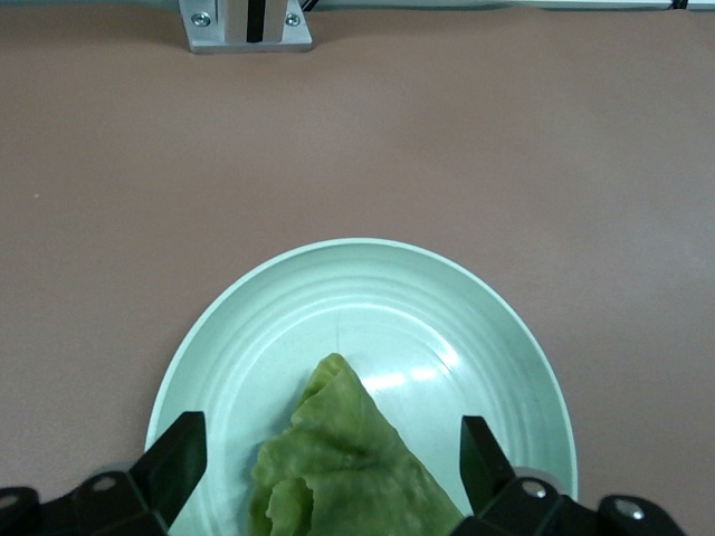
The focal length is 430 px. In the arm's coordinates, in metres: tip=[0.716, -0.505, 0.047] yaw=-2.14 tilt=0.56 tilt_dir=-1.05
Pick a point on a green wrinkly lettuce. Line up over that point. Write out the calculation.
Green wrinkly lettuce: pixel (339, 475)
Spot straight below the gripper: (323, 438)
Gap right in the picture ≈ 0.006 m
Gap up in the picture ≈ -0.014 m
Picture right, in the arm's axes = (cos(yaw), sin(yaw)) = (cos(-2.14), sin(-2.14)) = (-0.539, -0.842)
Picture up, in the arm's axes = (-sin(yaw), cos(yaw)) = (0.842, -0.539)
Move = gap right × picture right + gap up × picture up = 0.006 × (-0.539, -0.842) + (-0.014) × (0.842, -0.539) = (-0.015, 0.002) m
New position = tip + move = (0.716, -0.505) + (-0.015, 0.002) = (0.701, -0.503) m
Distance to move = √((-0.015)² + 0.002²) = 0.015 m
Lined up before the move (within 0.02 m)? 0.015 < 0.02, so yes
